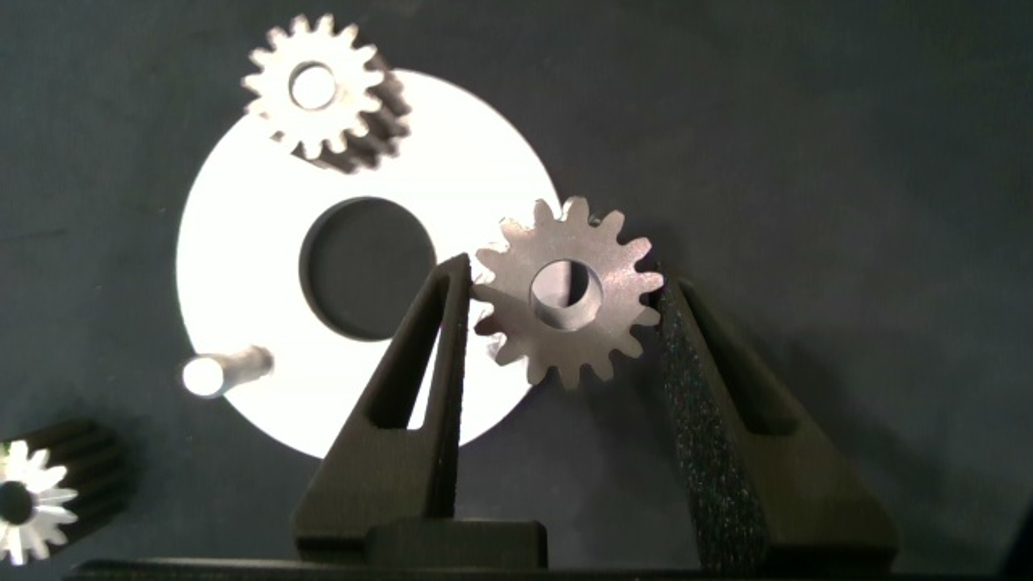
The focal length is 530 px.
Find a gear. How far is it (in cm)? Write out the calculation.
Pixel: (565, 338)
Opposite edges: (560, 377), (575, 197)
Apparent size = √((575 − 560)² + (377 − 197)²) = 181 px
True size ≈ 3.9 cm
Depth = focal length × true size / apparent size = 530 × 3.9 / 181 = 11.4 cm
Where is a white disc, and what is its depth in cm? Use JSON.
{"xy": [464, 176], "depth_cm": 17.5}
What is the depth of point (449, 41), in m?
0.183
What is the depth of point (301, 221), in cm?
17.9
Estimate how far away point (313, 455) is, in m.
0.183
